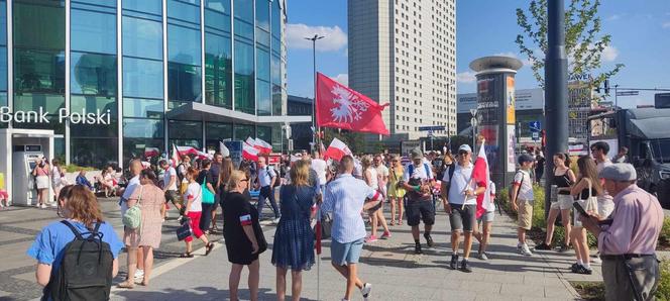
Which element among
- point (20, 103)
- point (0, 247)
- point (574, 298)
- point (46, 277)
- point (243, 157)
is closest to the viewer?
point (46, 277)

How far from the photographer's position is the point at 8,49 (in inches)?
1089

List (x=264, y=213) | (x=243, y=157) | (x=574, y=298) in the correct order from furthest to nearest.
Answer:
(x=243, y=157), (x=264, y=213), (x=574, y=298)

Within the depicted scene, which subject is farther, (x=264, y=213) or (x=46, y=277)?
(x=264, y=213)

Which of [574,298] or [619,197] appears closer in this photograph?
[619,197]

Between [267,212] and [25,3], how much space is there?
71.1 ft

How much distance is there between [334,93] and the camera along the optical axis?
1042 cm

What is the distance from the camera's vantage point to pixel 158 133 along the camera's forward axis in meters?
32.3

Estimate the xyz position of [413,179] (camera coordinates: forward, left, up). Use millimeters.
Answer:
(9359, -1412, -519)

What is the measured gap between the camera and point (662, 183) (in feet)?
52.2

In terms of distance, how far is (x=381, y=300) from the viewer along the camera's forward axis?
6.10m

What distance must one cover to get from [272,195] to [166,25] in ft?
76.5

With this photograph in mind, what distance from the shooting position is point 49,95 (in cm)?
2870

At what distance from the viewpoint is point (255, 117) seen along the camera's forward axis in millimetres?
37375

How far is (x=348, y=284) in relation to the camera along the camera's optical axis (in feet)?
19.1

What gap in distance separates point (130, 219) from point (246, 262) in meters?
1.98

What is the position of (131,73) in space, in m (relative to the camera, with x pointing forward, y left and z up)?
(31.23, 12.25, 4.65)

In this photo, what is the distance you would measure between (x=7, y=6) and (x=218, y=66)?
41.2ft

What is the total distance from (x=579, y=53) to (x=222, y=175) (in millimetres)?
13675

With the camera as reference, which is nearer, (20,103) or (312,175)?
(312,175)

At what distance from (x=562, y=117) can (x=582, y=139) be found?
36.4 metres

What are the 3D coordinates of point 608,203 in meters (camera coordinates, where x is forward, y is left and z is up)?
(6.20, -3.28, -0.63)

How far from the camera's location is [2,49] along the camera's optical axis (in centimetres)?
2761
